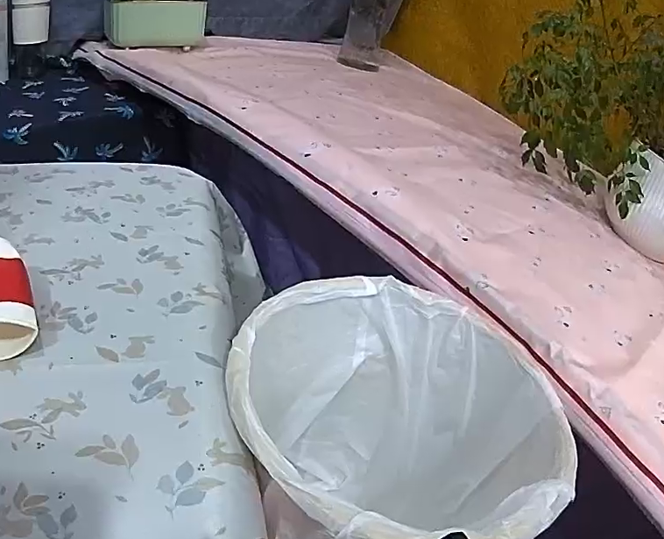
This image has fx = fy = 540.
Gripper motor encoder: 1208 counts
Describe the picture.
An open bin with a white liner stands between a surface with a pale leaf-and-rabbit print and a long pink-covered one with a potted plant on it.
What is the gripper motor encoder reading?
1208 counts
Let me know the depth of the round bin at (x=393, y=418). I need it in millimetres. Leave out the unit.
499
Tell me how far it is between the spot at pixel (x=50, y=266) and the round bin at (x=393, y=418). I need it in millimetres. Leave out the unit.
335
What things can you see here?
A lined bin, a pink-covered surface, a potted plant, a clear glass container, a green box and a surface with a leaf-and-rabbit print cover.
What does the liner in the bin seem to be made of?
Thin plastic
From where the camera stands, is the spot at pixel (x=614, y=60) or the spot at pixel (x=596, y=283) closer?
spot at pixel (x=596, y=283)
